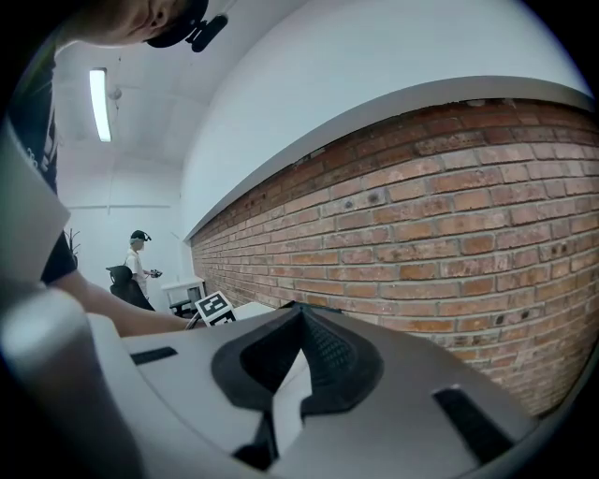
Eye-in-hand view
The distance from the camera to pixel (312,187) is 55.2 cm.
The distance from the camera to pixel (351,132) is 38.6 cm.
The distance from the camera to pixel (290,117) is 41.6 cm.
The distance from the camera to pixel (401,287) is 36.5 cm.
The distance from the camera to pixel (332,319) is 8.9 cm.
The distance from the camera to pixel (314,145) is 44.6 cm.
